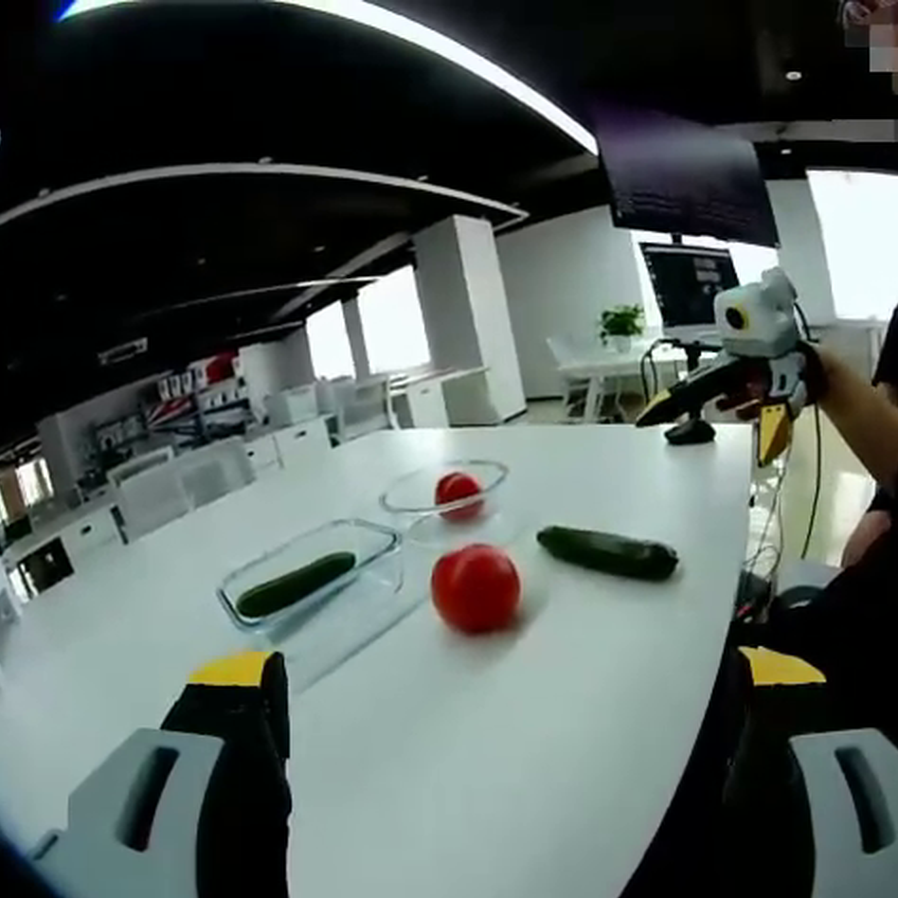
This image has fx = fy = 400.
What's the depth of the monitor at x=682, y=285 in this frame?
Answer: approx. 84.8 centimetres
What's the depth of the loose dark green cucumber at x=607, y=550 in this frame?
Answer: approx. 35.9 centimetres
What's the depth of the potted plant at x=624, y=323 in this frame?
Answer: approx. 268.5 centimetres
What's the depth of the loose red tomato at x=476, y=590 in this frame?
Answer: approx. 30.2 centimetres
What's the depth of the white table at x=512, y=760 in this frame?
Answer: approx. 19.2 centimetres
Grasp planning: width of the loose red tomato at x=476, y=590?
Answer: approx. 7.1 centimetres
